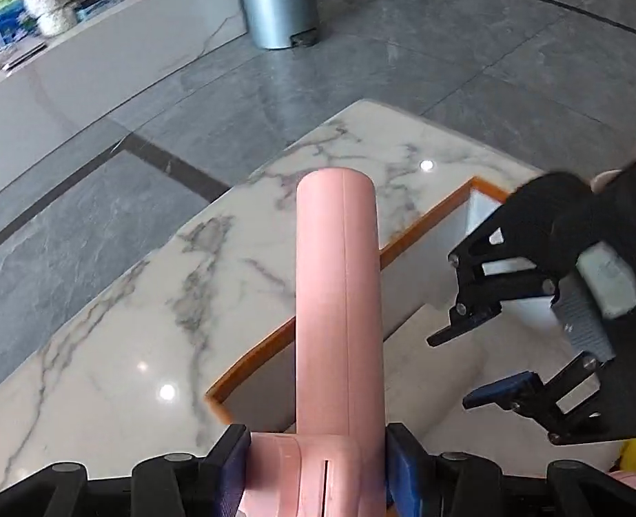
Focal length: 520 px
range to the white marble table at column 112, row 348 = 38.6 centimetres.
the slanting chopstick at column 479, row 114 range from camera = Can't see any slanting chopstick.
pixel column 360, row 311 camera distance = 14.1 centimetres.
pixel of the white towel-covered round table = No white towel-covered round table visible.
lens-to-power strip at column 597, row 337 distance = Power strip not visible.
